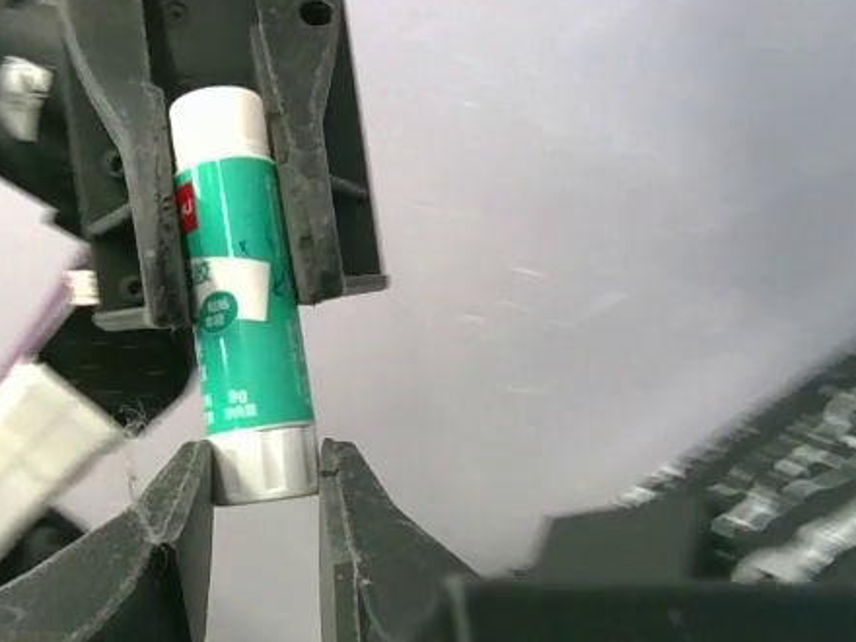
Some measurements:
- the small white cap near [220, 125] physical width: 17mm
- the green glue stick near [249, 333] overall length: 75mm
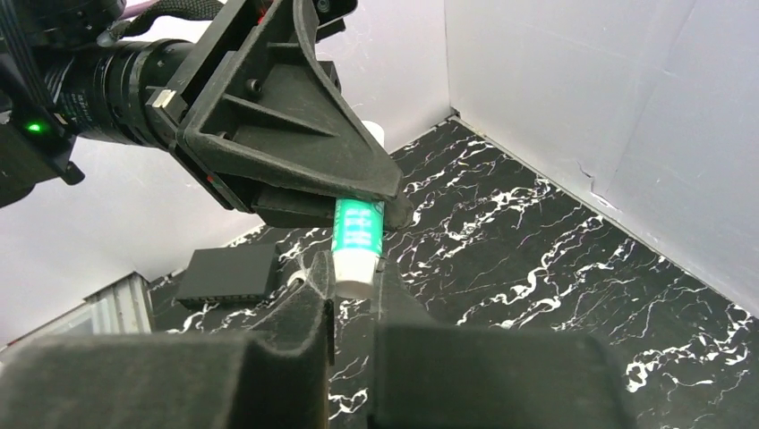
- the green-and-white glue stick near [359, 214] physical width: 18mm
